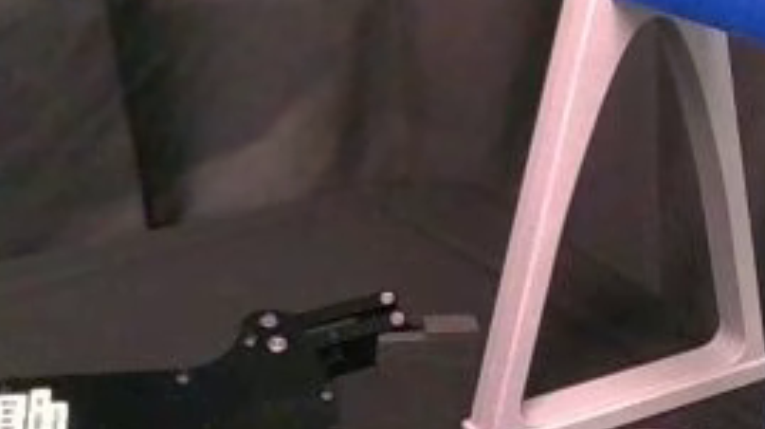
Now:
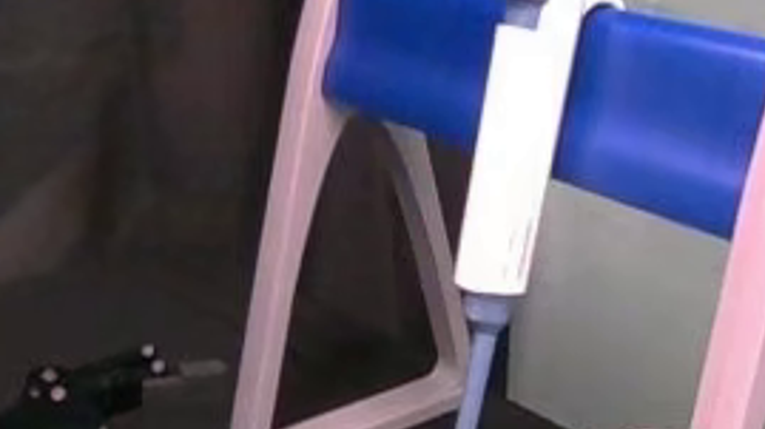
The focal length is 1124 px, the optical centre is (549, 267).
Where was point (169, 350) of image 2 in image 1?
[410, 301]
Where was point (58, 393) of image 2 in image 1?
[277, 343]
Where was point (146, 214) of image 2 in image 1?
[397, 144]
